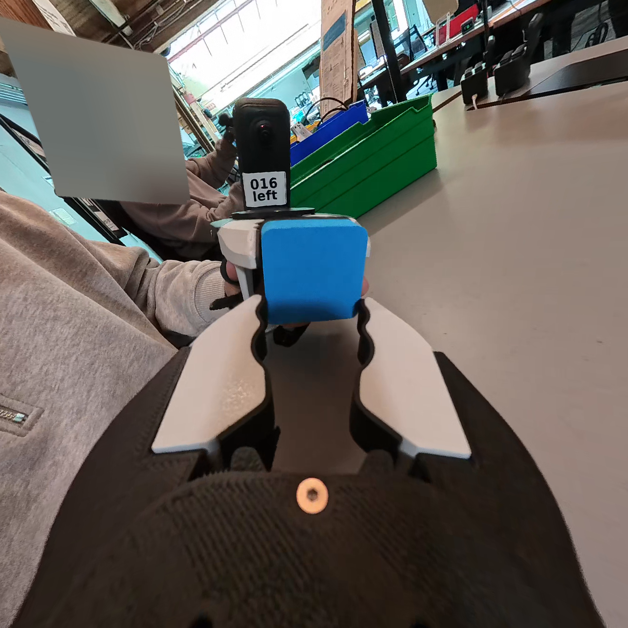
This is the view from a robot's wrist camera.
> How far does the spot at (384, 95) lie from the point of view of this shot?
361 centimeters.
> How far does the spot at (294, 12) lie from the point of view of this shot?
482 centimeters.
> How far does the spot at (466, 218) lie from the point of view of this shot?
30 centimeters.
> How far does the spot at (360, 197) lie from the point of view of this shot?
44 centimeters.
